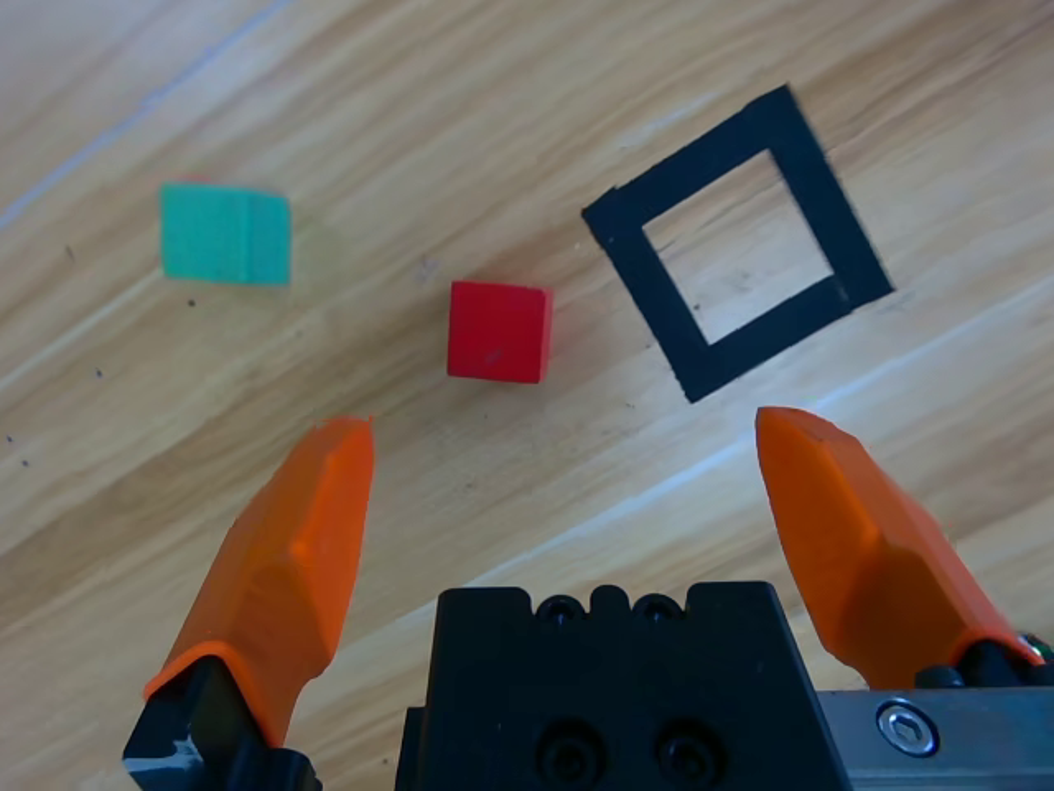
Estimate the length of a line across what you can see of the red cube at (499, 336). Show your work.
Real span ≈ 4.0 cm
Edge pixels: (496, 381), (503, 284)
Apparent span = √((503 - 496)² + (381 - 284)²) = 97 px
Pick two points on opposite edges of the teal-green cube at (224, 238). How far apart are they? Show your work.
Real span ≈ 4.0 cm
Edge pixels: (222, 282), (227, 186)
Apparent span = √((227 - 222)² + (282 - 186)²) = 96 px
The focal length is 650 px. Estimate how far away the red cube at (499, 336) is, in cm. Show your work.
Depth = focal length × real span / apparent span = 650 × 4.0 / 97 = 26.8 cm
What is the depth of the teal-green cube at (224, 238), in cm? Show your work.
Depth = focal length × real span / apparent span = 650 × 4.0 / 96 = 27.1 cm
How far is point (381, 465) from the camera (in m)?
0.329
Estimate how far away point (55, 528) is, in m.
0.359
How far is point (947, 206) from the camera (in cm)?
27.7
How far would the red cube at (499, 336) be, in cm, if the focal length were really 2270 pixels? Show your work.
Depth = focal length × real span / apparent span = 2270 × 4.0 / 97 = 93.6 cm
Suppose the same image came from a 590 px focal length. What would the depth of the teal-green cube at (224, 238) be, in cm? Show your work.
Depth = focal length × real span / apparent span = 590 × 4.0 / 96 = 24.6 cm
